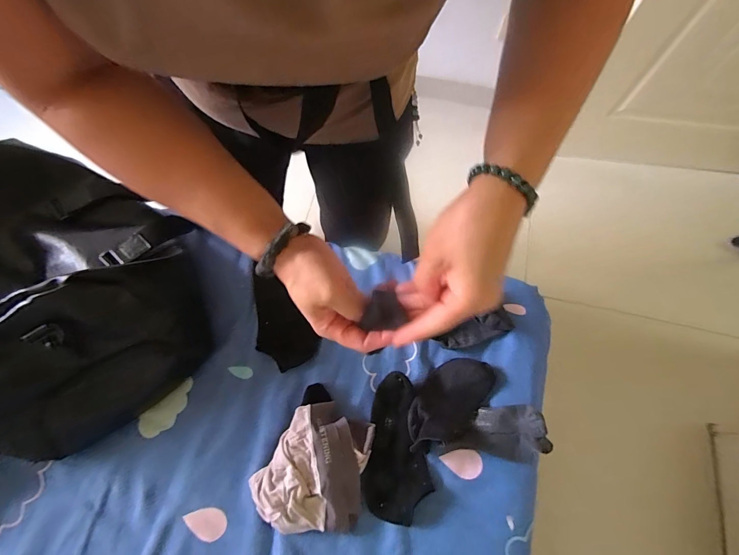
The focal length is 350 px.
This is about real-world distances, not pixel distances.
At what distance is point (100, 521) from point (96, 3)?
0.624 meters

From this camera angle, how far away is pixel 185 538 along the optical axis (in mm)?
499

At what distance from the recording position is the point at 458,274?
0.810ft

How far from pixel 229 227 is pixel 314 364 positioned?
13.33 inches

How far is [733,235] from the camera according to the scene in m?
1.379

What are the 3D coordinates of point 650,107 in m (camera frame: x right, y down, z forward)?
(1.011, -0.611, 1.264)

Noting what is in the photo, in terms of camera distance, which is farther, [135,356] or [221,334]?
[221,334]

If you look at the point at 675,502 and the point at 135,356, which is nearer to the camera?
the point at 135,356

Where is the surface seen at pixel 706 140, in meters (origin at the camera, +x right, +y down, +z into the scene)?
(1.248, -0.509, 1.302)

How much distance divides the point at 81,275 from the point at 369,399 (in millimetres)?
449

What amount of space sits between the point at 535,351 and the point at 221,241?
0.616 meters

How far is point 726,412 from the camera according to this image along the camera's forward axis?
3.821 feet

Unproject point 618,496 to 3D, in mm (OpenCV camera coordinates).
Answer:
(914, 800, 1287)

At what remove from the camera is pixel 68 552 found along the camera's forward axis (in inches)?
19.11

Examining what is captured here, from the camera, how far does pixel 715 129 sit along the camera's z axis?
4.108 ft

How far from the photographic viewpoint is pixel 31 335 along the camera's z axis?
17.45 inches

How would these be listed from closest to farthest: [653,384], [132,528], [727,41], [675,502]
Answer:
1. [132,528]
2. [727,41]
3. [675,502]
4. [653,384]

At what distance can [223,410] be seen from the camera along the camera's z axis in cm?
56.5

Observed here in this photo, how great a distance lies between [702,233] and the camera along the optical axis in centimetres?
134.9

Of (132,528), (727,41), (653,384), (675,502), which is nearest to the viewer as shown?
(132,528)

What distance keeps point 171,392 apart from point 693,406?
161.1 cm

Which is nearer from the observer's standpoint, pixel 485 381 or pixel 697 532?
pixel 485 381

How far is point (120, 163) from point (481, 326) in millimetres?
529
